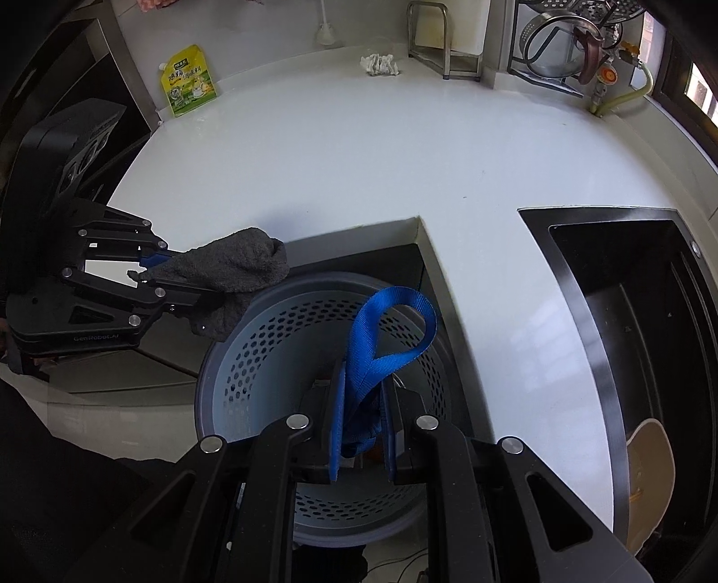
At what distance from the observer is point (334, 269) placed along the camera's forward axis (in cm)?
27.8

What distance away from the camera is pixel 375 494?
0.267 meters

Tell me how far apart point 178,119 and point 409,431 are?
2.553 ft

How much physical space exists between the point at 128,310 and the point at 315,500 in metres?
0.273

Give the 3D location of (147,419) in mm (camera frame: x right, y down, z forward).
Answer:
(-967, 515, 891)

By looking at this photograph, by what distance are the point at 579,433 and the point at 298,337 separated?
0.331 m

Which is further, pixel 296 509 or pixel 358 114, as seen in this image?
pixel 358 114

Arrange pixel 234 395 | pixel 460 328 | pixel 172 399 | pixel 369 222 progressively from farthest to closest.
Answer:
1. pixel 172 399
2. pixel 234 395
3. pixel 369 222
4. pixel 460 328

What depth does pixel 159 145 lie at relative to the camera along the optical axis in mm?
385

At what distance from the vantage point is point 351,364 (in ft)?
0.354

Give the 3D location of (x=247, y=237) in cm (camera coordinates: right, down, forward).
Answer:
(-7.3, -4.5, 16.4)

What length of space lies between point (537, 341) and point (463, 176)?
6.72 inches

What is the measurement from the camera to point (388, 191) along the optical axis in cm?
23.2

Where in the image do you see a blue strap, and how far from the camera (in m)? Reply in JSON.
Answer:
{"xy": [385, 332], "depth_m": 0.336}

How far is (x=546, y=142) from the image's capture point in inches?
10.58

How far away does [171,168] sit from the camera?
0.315 meters

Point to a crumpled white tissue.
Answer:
[380,63]

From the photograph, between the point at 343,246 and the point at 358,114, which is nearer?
the point at 343,246

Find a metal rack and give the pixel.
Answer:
(442,40)

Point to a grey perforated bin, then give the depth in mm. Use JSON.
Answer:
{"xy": [251, 358], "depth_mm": 311}

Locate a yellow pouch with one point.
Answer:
(188, 80)

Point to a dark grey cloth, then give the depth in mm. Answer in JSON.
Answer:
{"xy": [237, 265], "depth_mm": 158}

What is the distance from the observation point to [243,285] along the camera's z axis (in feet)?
0.542
